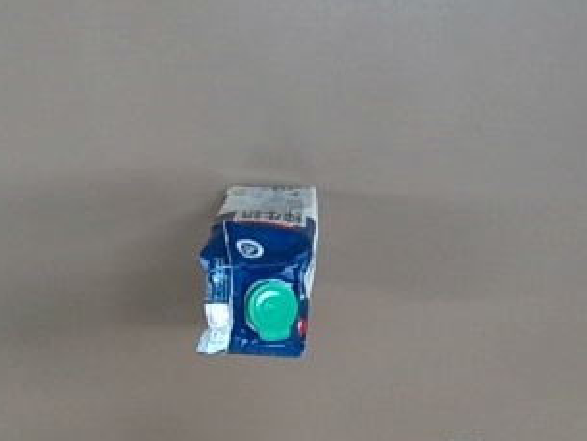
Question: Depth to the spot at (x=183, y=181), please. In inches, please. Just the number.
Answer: 25.3

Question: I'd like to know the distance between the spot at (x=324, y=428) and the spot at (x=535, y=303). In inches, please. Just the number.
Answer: 8.7

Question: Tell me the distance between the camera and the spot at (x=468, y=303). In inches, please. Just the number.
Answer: 26.1

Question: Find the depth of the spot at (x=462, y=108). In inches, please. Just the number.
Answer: 24.7

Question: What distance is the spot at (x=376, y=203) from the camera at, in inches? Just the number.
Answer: 25.4

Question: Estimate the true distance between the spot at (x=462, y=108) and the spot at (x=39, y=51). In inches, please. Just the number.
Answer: 14.2

